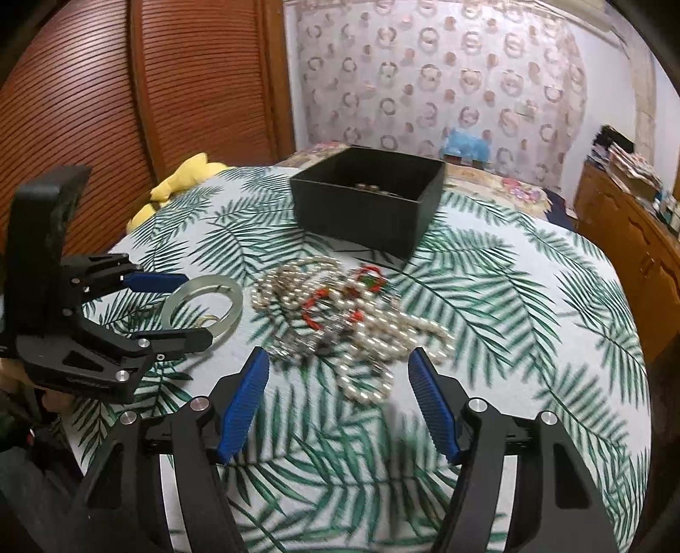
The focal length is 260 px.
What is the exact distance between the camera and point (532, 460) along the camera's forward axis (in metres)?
0.049

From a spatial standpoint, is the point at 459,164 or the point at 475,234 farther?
the point at 459,164

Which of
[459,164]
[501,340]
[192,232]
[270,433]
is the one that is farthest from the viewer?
[459,164]

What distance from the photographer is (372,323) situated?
0.544 ft

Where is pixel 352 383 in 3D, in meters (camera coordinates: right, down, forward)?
(0.009, 0.058, 0.149)

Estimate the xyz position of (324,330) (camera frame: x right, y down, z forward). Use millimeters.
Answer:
(-9, 28, 167)

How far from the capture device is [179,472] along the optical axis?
0.146 ft

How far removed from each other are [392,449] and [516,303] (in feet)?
0.498

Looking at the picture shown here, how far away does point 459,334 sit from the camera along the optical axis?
0.166 metres

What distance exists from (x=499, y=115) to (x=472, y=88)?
10.85 inches

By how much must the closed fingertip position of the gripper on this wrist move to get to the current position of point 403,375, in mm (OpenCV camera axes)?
(38, 17, 20)

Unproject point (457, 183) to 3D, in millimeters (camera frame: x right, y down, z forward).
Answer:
(545, -470, 1043)

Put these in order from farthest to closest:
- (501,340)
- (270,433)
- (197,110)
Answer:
(197,110)
(501,340)
(270,433)

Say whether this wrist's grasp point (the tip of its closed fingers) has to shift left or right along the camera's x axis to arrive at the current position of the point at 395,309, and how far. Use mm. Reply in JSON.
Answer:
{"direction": "right", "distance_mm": 38}

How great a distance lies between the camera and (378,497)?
9.9cm

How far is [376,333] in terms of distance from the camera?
0.540ft

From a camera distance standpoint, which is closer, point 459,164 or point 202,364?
point 202,364

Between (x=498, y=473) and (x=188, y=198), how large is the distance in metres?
0.490

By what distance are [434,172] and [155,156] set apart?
0.977 meters

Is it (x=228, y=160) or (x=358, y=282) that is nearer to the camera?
(x=358, y=282)

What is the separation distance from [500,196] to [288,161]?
1.063m

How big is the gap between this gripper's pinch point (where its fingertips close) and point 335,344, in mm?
38

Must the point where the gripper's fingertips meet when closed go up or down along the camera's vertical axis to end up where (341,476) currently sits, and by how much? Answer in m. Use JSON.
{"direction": "down", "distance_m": 0.061}

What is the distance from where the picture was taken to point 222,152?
3.296ft

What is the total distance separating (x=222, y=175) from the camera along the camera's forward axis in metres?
0.438

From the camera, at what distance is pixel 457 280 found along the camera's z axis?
0.203 meters

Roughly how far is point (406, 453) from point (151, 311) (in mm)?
235
